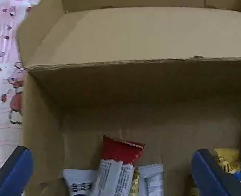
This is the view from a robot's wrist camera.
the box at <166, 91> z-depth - 205 mm.
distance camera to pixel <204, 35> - 181 mm.
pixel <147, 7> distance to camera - 267 mm.
